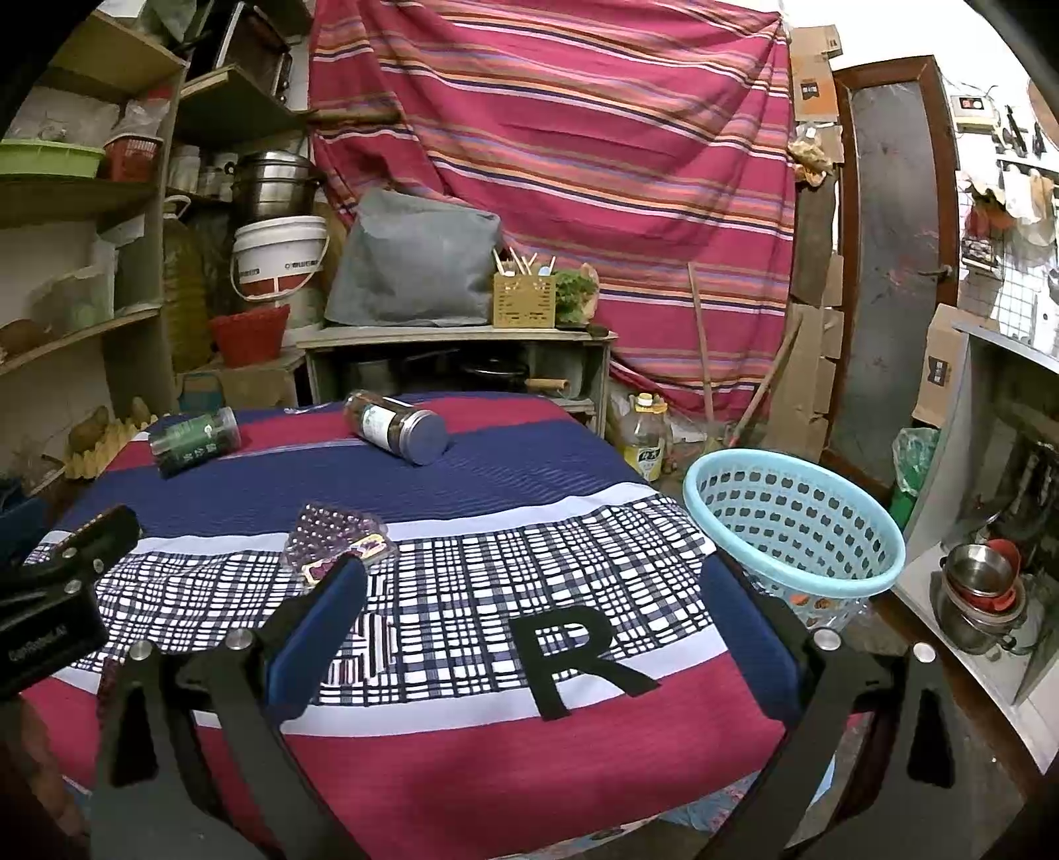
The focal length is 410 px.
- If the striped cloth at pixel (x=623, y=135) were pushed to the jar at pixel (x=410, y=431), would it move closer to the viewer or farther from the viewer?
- Closer.
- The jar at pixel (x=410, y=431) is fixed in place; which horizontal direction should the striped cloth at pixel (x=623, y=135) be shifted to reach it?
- Left.
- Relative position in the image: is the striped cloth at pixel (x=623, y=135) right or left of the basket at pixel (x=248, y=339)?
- Right.
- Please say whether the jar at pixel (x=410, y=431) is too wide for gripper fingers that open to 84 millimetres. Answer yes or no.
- No.
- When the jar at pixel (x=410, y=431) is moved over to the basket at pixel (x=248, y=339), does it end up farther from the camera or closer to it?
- Farther.
